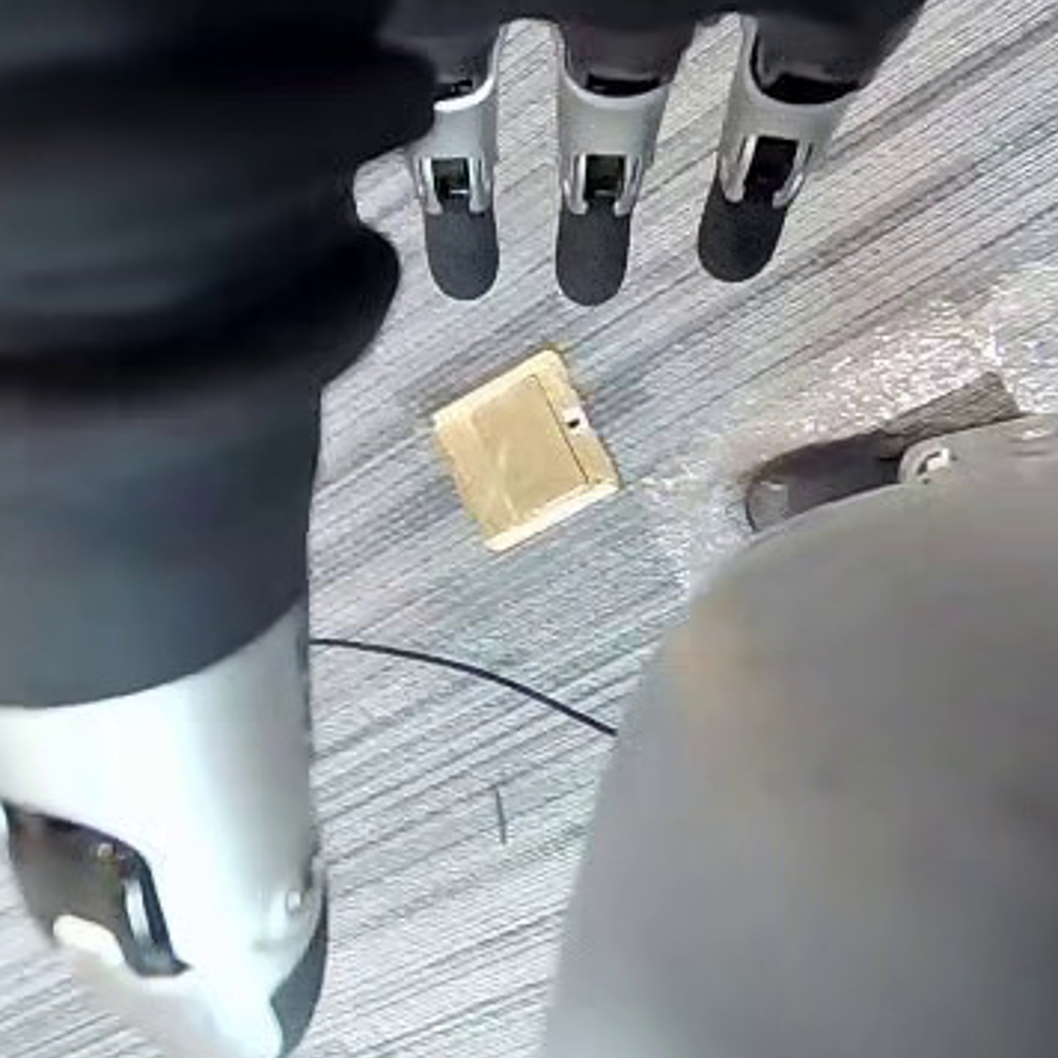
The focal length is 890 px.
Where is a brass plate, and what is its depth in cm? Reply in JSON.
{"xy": [524, 453], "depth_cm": 63.2}
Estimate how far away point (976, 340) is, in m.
0.56
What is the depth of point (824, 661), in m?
0.15
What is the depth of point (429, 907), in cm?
65.9
